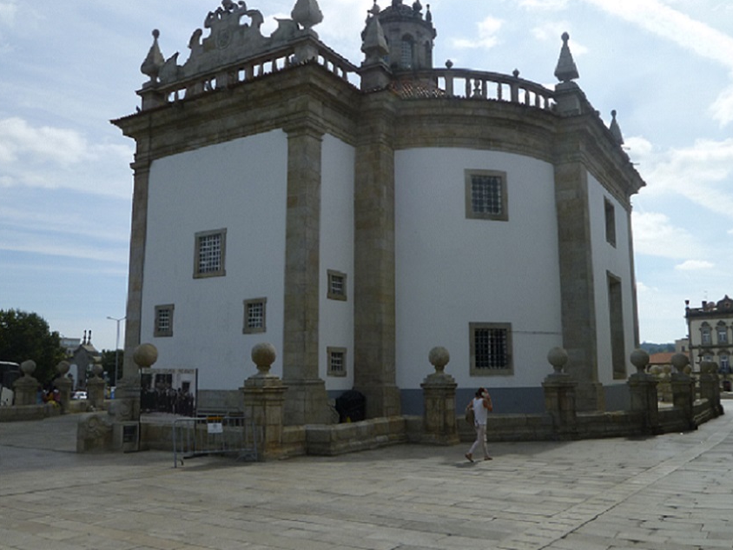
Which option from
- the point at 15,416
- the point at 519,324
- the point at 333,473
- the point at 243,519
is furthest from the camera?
the point at 15,416

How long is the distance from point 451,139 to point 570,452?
414 inches

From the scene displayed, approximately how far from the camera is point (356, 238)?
66.6 ft

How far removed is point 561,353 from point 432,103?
28.7 feet

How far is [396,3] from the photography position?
29503 mm

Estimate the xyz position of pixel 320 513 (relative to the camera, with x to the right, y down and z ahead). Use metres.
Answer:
(-0.58, 2.96, 8.48)

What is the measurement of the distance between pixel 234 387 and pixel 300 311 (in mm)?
3135

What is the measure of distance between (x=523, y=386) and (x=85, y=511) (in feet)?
47.9

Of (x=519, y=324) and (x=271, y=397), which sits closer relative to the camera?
(x=271, y=397)

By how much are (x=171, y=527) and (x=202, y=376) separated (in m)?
12.3

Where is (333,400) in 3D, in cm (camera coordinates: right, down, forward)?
(-92, 345, 1875)

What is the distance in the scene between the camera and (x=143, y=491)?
1021 centimetres

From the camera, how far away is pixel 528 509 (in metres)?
8.57

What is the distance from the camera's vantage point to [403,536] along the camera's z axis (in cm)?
722

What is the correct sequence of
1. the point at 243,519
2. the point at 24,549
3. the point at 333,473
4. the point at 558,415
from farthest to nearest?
the point at 558,415 → the point at 333,473 → the point at 243,519 → the point at 24,549

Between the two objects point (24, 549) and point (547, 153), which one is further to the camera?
point (547, 153)

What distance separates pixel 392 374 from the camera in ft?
65.1

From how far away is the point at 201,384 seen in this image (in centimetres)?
1967

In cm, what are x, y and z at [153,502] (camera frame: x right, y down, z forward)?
(-290, 310, 928)

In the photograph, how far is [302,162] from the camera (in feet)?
61.5

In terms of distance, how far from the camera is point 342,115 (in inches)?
808

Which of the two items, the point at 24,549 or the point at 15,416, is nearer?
the point at 24,549

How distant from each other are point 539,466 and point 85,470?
846 cm
